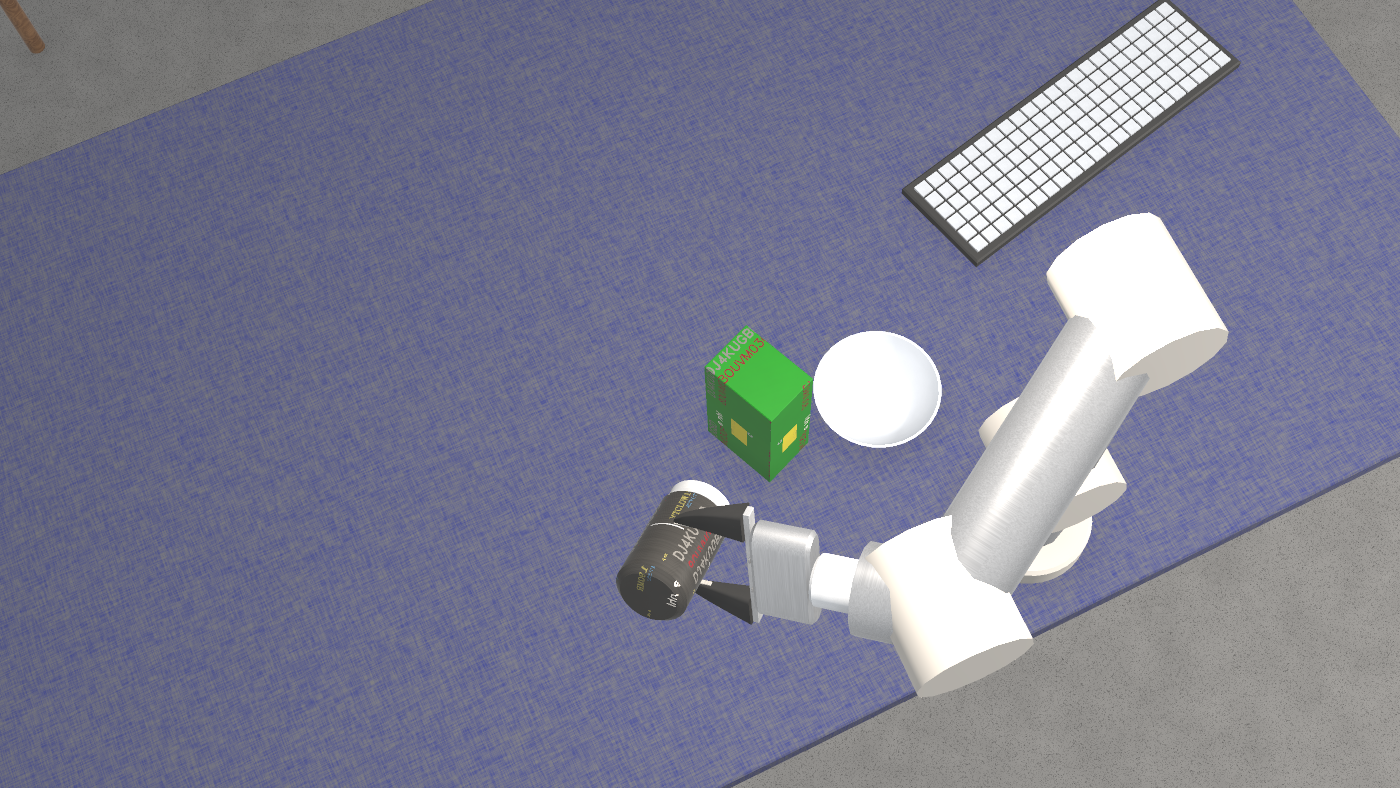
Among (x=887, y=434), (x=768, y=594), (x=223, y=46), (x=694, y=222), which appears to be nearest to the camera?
(x=768, y=594)

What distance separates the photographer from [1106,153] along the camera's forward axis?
201.0cm

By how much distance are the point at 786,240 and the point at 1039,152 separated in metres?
0.320

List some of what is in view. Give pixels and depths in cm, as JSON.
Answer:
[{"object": "box", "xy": [758, 403], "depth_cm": 172.1}, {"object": "keyboard", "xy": [1069, 130], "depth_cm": 202.4}]

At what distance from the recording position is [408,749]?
1761mm

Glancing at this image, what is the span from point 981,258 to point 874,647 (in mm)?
479

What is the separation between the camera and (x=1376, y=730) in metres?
2.403

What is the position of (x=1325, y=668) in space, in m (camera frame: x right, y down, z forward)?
(0.901, 0.395, 2.441)

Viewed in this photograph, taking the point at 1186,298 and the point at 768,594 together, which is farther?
the point at 768,594

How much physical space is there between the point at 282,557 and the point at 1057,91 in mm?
1060

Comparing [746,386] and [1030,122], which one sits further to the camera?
[1030,122]

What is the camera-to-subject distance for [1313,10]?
2.905 meters

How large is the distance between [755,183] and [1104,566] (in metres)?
0.607

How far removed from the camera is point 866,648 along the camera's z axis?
5.877ft

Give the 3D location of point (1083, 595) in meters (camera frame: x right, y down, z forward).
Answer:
(0.409, 0.215, 1.808)

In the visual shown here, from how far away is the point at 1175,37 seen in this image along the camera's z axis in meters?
2.074

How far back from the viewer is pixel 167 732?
5.827ft

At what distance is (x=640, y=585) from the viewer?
4.647 feet
